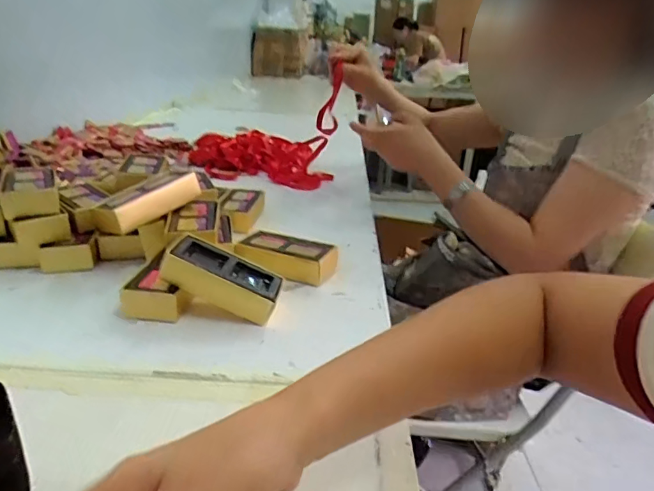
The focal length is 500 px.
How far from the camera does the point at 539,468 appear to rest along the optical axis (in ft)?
4.084

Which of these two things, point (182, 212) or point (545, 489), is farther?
point (545, 489)

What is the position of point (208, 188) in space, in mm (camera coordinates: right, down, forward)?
(-170, -81, 712)

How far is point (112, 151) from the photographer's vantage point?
1.075 m

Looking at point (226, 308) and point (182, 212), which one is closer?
point (226, 308)

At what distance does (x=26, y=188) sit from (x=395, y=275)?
63.9 centimetres

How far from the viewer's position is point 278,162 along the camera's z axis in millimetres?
1044

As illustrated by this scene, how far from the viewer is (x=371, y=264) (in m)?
0.625

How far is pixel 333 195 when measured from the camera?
2.942 feet

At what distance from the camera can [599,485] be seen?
3.959 feet

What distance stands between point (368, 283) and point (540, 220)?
1.040ft

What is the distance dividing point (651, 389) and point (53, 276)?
573 millimetres

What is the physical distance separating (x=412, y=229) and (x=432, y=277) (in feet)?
2.551

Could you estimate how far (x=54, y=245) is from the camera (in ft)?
1.871

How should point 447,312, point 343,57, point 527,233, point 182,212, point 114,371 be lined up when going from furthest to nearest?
point 343,57
point 527,233
point 182,212
point 114,371
point 447,312

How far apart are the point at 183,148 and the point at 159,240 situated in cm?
63.2

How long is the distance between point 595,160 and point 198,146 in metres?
0.798

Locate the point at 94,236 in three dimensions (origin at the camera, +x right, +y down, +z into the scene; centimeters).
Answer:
(-28.2, -1.0, 60.4)

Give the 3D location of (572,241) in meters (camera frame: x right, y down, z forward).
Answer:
(0.349, -0.005, 0.714)

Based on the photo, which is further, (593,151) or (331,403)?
(593,151)

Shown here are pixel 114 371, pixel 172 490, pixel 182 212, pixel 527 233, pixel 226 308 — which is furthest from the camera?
pixel 527 233

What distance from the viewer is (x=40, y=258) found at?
573 millimetres

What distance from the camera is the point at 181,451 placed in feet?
0.705
